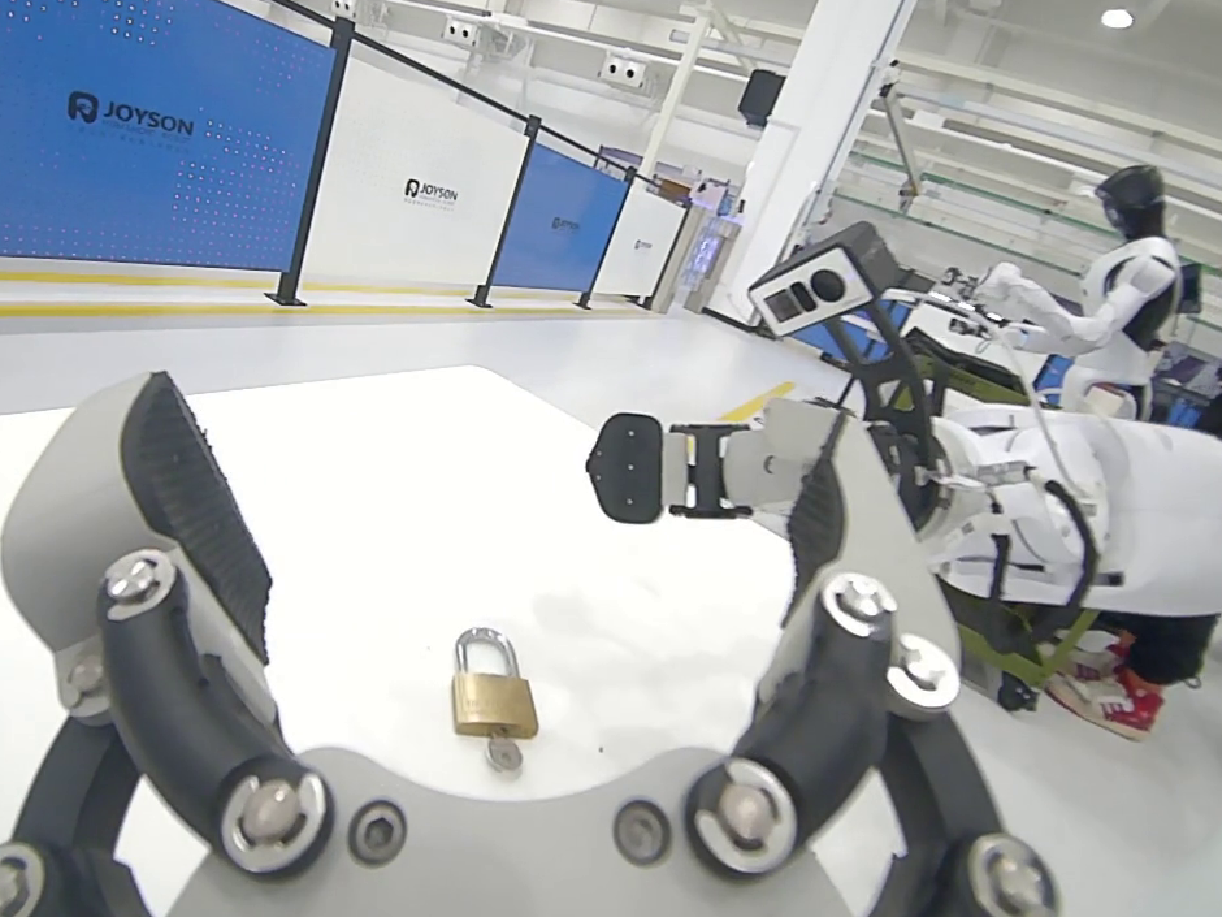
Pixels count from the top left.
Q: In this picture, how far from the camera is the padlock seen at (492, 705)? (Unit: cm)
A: 33.0 cm
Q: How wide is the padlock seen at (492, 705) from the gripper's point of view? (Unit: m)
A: 0.042 m
